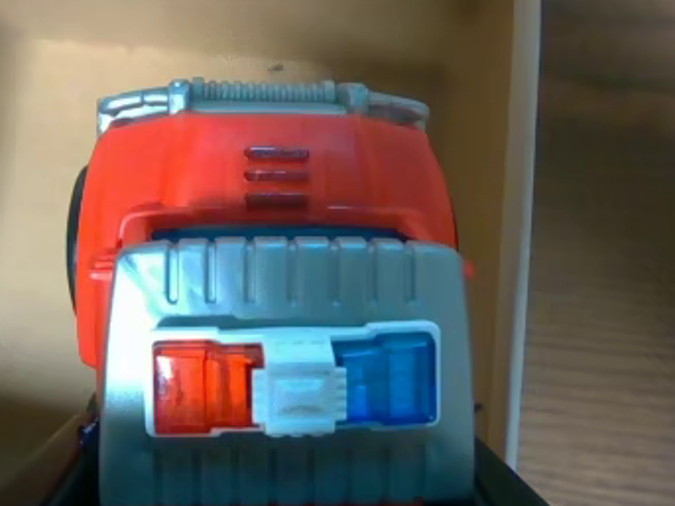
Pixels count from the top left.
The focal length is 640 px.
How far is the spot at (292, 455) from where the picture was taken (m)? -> About 0.072 m.
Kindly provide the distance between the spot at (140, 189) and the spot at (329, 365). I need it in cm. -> About 3.3 cm.
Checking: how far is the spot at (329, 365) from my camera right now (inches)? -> About 2.8 in.
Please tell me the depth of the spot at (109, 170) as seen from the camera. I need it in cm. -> About 8.2 cm.
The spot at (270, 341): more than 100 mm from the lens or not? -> No.
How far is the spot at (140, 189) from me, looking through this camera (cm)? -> About 8.0 cm.
